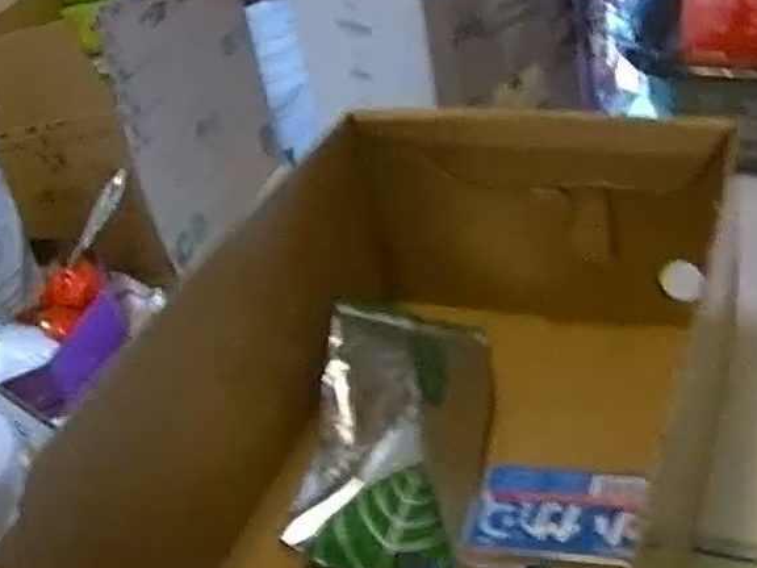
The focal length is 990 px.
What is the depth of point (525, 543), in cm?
39.4
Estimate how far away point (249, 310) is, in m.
0.454
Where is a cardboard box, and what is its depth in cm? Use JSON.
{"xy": [444, 9], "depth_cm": 53.5}
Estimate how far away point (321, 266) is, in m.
0.513
